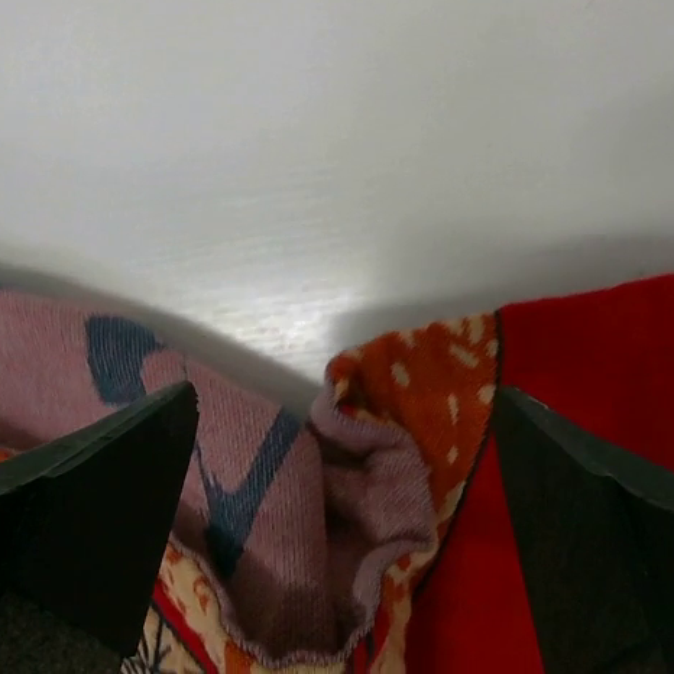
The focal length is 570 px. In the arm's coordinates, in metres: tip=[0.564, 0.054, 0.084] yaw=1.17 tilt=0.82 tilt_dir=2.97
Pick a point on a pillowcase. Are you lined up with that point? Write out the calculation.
Pillowcase: pixel (381, 486)
Going straight down, the gripper lands at: (374, 373)
Error right in the picture ≈ 0.003 m
Error up in the picture ≈ -0.037 m
Picture right, in the arm's axes = (cos(yaw), sin(yaw)) = (cos(1.17), sin(1.17)) = (0.390, 0.921)
Picture up, in the arm's axes = (-sin(yaw), cos(yaw)) = (-0.921, 0.390)
Move = error right × picture right + error up × picture up = 0.003 × (0.390, 0.921) + (-0.037) × (-0.921, 0.390) = (0.035, -0.012) m
Target = tip + move = (0.564, 0.054) + (0.035, -0.012) = (0.599, 0.042) m
Length of the move = √(0.035² + (-0.012)²) = 0.037 m
Lined up (within 0.02 m)? 0.037 ≥ 0.02, so no
